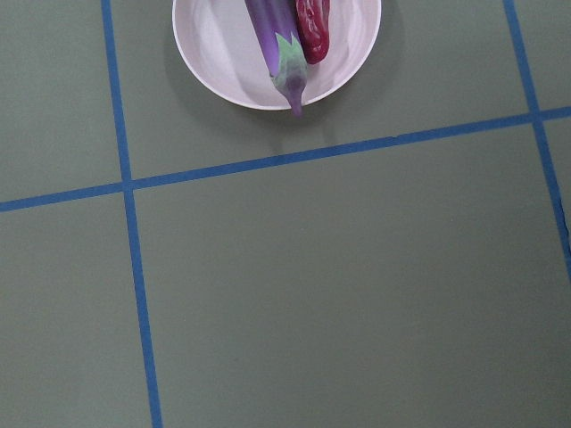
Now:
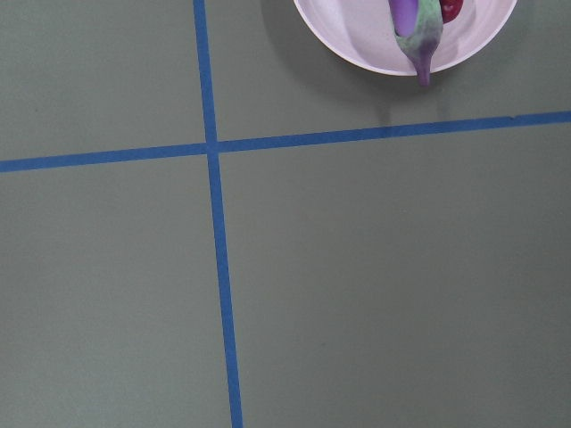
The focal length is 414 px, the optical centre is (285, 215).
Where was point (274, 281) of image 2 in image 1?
[187, 302]
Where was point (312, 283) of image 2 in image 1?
[222, 302]
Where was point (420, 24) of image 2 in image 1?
[282, 65]
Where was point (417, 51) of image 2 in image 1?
[286, 87]
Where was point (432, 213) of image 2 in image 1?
[327, 230]
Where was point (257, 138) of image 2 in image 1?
[166, 174]
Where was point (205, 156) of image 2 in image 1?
[122, 193]
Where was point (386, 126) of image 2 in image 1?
[279, 154]
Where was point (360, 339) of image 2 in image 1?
[269, 353]
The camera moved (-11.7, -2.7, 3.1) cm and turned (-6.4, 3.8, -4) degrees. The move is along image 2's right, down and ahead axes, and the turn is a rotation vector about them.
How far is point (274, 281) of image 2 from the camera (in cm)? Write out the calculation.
In image 1: (187, 302)
Lens distortion: small
With the camera's turn undone = (187, 302) rotated by (6.4, -3.8, 4) degrees = (155, 248)
Disparity in x = 155 - 274 = -119 px
Pixels from centre = 155 - 285 = -130 px
Depth = (focal length * move right - pixels from centre * move ahead) / disparity = (414 * (-11.7) - (-130) * 3.1) / (-119) = (-4843.8 - (-403)) / (-119) = -4440.8 / (-119) = 37.3 cm
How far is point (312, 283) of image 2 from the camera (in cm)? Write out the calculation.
In image 1: (222, 302)
Lens distortion: small
With the camera's turn undone = (222, 302) rotated by (6.4, -3.8, 4) degrees = (191, 250)
Disparity in x = 191 - 312 = -121 px
Pixels from centre = 191 - 285 = -94 px
Depth = (focal length * move right - pixels from centre * move ahead) / disparity = (414 * (-11.7) - (-94) * 3.1) / (-121) = (-4843.8 - (-291.4)) / (-121) = -4552.4 / (-121) = 37.6 cm
